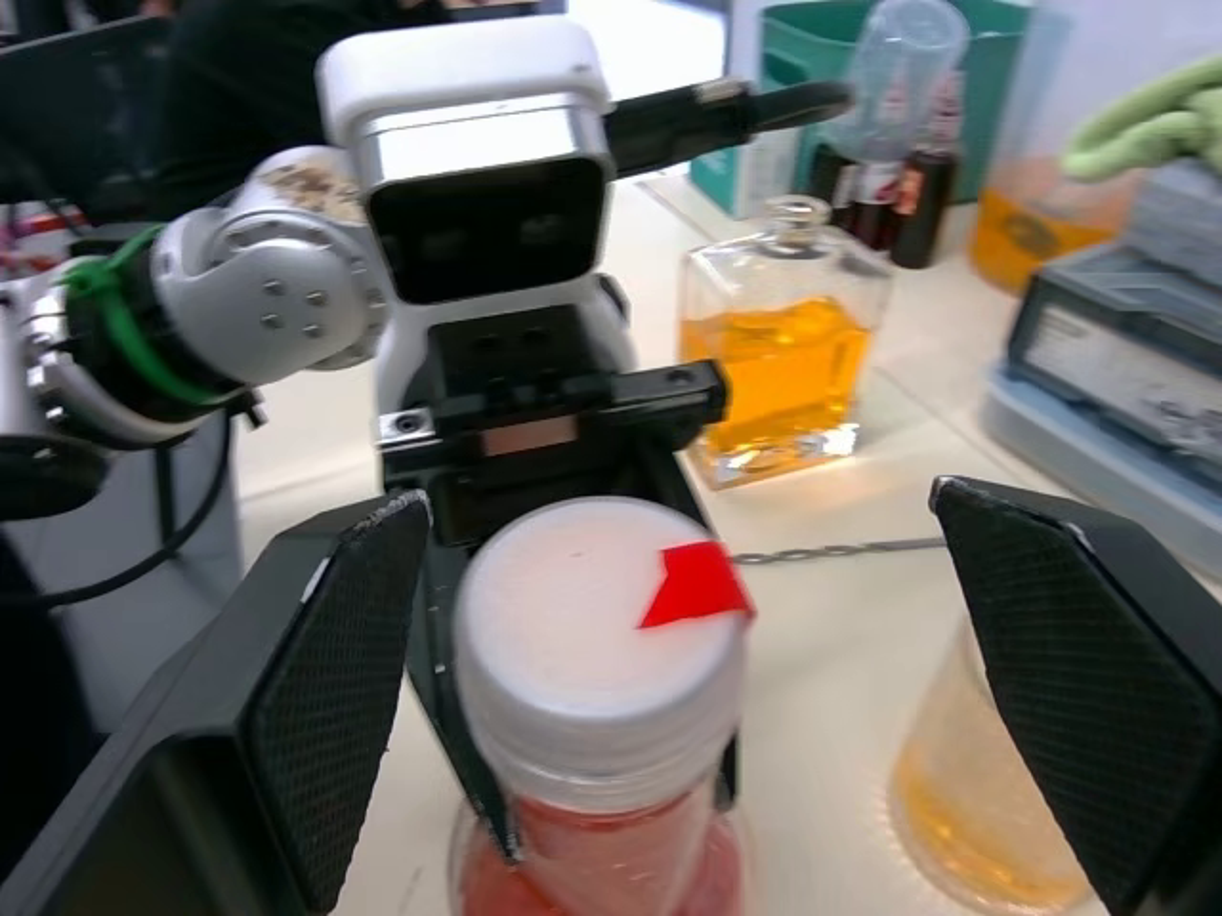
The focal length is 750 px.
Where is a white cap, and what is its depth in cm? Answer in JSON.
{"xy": [600, 714], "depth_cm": 7.9}
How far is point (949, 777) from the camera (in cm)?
22.0
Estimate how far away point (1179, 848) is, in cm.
6.2
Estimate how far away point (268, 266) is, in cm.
20.7
